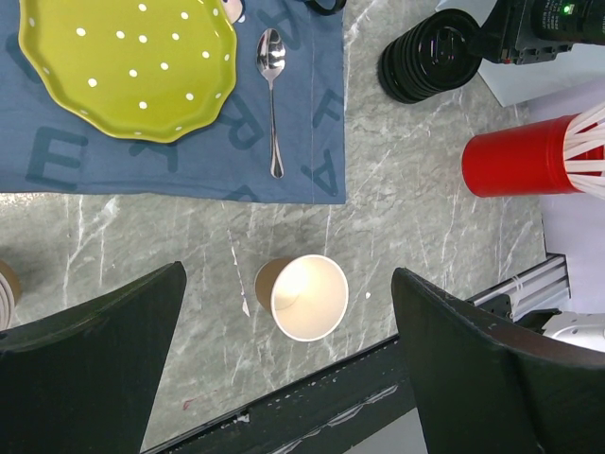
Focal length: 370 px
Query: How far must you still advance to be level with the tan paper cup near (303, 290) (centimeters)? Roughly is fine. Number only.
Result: 16
